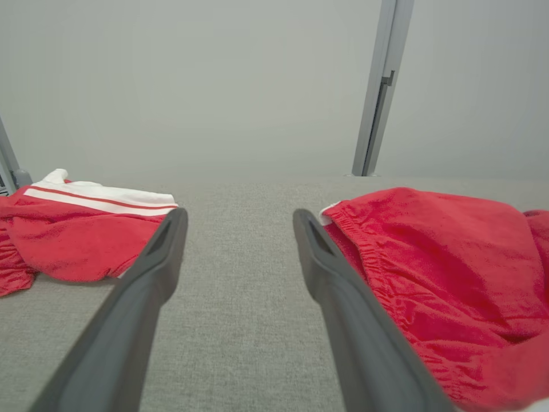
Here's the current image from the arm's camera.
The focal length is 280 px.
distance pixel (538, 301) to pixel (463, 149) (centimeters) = 65.8
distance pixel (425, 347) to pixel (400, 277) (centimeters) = 5.6
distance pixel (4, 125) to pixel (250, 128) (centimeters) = 67.3
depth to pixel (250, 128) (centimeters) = 70.0
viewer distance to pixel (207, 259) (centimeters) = 27.1
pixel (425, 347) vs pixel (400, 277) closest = pixel (425, 347)
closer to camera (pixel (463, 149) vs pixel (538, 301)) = pixel (538, 301)
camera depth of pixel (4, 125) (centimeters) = 67.0
